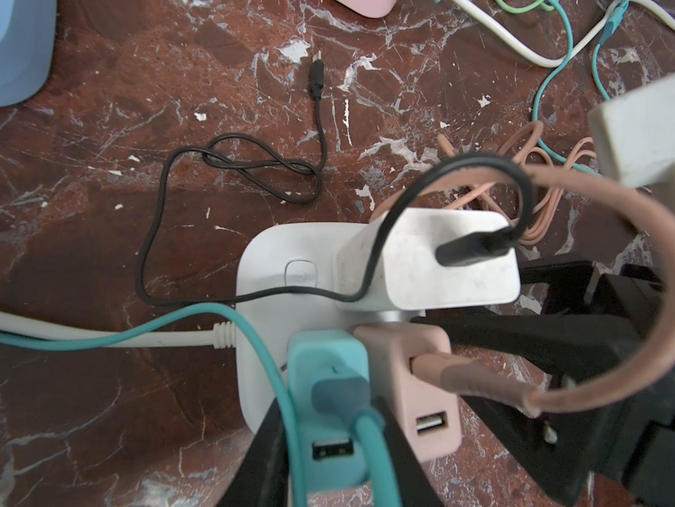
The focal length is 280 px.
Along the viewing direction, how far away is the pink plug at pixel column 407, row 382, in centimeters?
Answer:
about 9.0 centimeters
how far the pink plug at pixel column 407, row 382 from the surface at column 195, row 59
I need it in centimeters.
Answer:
about 19.8 centimeters
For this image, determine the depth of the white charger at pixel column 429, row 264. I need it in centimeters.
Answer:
about 9.5 centimeters
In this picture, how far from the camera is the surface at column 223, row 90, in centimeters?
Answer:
about 17.1 centimeters
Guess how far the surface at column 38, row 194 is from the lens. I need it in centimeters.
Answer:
about 13.5 centimeters
